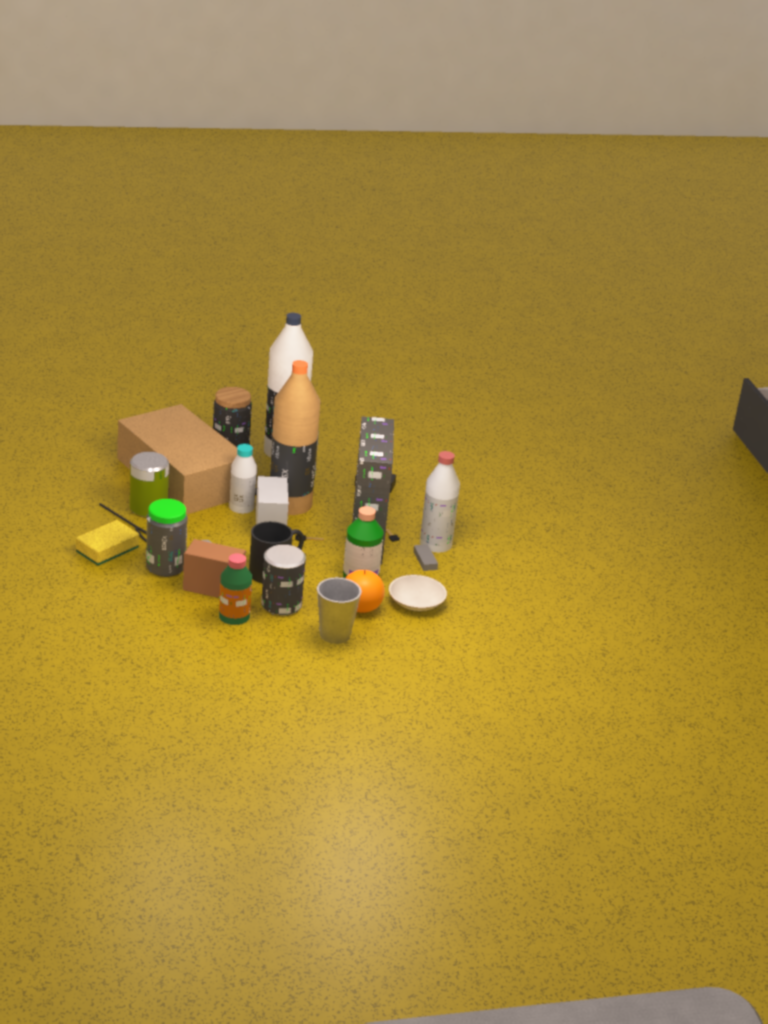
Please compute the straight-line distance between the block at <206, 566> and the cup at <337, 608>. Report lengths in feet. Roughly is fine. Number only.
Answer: 1
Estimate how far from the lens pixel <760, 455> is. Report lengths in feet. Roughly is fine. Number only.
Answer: 12
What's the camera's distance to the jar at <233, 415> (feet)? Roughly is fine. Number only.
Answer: 11
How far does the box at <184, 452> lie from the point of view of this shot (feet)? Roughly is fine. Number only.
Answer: 11
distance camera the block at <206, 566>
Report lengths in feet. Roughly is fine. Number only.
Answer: 10
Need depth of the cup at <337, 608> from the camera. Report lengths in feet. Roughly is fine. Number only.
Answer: 10
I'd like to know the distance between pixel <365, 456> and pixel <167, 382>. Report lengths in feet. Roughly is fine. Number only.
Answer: 3
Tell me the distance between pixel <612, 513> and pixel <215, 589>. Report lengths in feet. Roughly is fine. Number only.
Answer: 3
